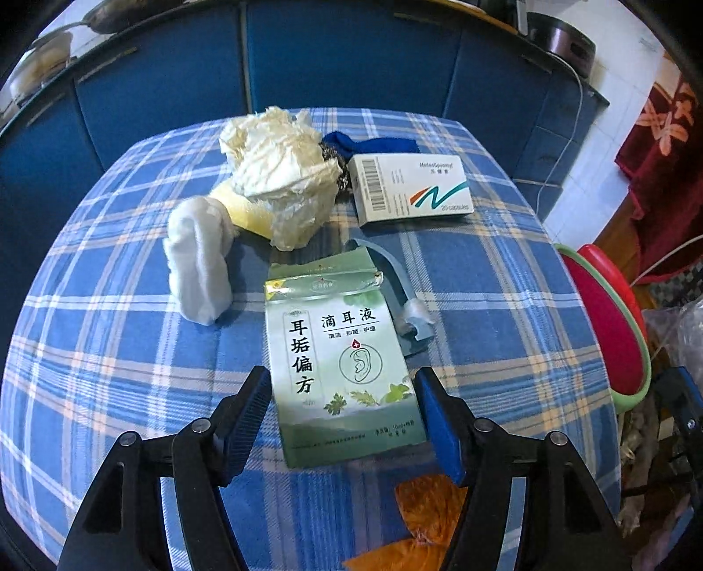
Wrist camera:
> How far does the box @ (413, 189) lie from the point of view of this shot? [mm] Just the number.
175
> Say the depth of the crumpled paper @ (281, 176). [mm] Just the number.
111
> Pixel (214, 468) from the desk @ (505, 308), distance? [mm] Just the number.
180
> In the actual world, the flat packet @ (338, 365) is how far from the crumpled paper @ (281, 176)? [mm] Just the number.
86
> is the desk @ (505, 308) behind pixel (188, 334) depth-wise
Return a boolean.
true
> Which is the far one, pixel (214, 468) or the flat packet @ (338, 365)?
flat packet @ (338, 365)
> Estimate depth: pixel (177, 105). [mm] Just the number.
362
> What is the depth value of pixel (195, 427)? [mm] Just the number.
71
